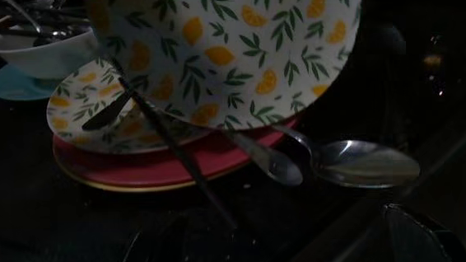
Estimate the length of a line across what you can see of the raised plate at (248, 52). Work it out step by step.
True span ≈ 17.4 cm
Edges: (109, 52), (350, 52)
Span in the image = 350 - 109 = 241 px
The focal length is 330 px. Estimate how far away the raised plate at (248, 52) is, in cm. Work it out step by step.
Distance from the camera = focal length · true span / span in the image = 330 · 17.4 / 241 = 23.8 cm
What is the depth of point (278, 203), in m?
0.212
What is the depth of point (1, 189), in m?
0.246
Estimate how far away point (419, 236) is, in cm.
8.7
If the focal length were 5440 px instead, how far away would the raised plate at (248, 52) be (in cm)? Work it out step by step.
Distance from the camera = focal length · true span / span in the image = 5440 · 17.4 / 241 = 392.8 cm
